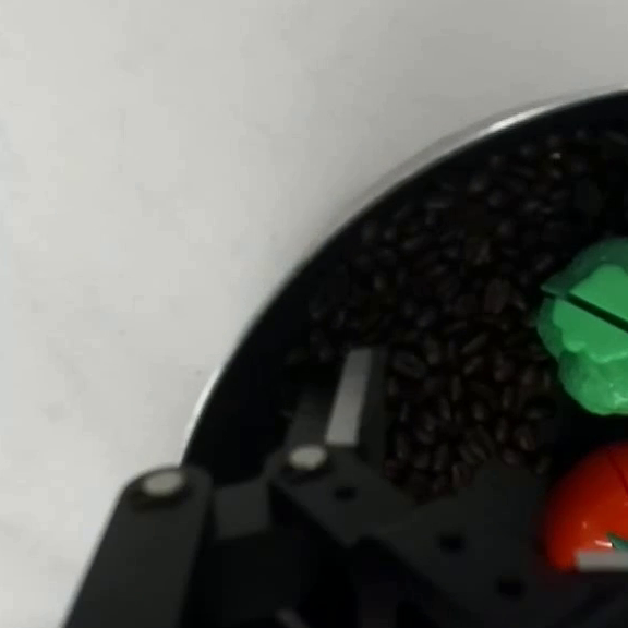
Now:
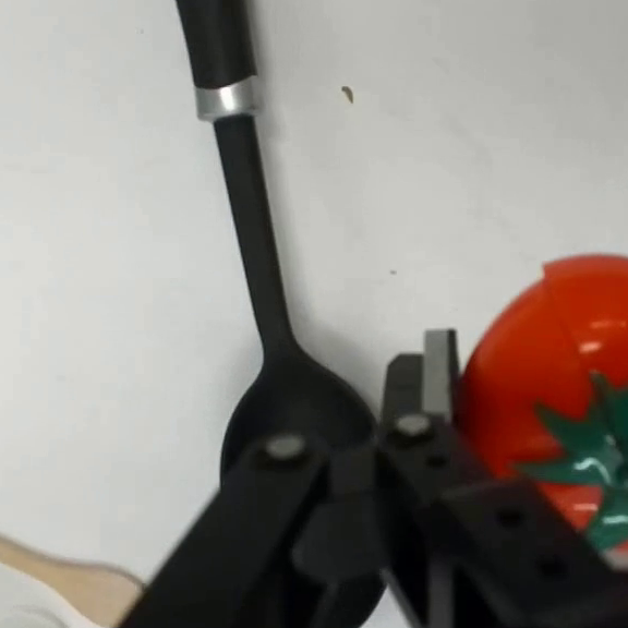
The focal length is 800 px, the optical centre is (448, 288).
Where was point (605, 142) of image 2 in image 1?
[164, 205]
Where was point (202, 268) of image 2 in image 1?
out of view
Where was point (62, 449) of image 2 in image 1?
out of view
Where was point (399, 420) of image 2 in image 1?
on the gripper
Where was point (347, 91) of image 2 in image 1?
out of view
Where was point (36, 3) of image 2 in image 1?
out of view
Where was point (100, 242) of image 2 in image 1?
out of view
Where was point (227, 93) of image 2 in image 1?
out of view
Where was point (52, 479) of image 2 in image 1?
out of view
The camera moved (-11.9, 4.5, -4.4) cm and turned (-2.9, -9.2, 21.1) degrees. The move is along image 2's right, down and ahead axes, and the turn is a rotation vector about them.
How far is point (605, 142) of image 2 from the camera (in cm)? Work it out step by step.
Match in image 1: (164, 205)
Lens distortion: small
With the camera's turn undone = (164, 205) rotated by (2.9, 9.2, -21.1) degrees = (281, 250)
Parallax in x = 281 − 605 = -324 px
Pixels from centre = 281 − 448 = -167 px
Depth = (focal length × move right − pixels from centre × move ahead) ÷ parallax = (800 × (-11.9) − (-167) × (-4.4)) ÷ (-324) = (-9520 − 734.8) ÷ (-324) = -10254.8 ÷ (-324) = 31.7 cm
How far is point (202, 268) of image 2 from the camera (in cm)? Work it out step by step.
Match in image 1: out of view, so can't triangulate
Depth by eye ≈ 34.1 cm
